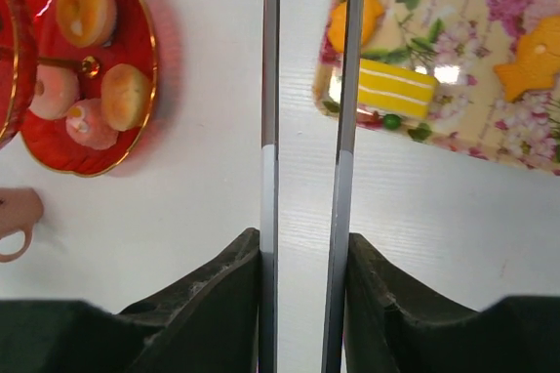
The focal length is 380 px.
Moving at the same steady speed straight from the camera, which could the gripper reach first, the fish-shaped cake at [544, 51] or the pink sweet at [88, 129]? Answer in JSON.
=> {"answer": "the fish-shaped cake"}
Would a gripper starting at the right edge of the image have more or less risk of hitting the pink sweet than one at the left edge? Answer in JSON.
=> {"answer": "less"}
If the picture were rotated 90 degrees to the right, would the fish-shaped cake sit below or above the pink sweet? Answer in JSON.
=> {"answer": "below"}
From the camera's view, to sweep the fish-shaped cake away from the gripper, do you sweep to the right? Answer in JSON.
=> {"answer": "yes"}
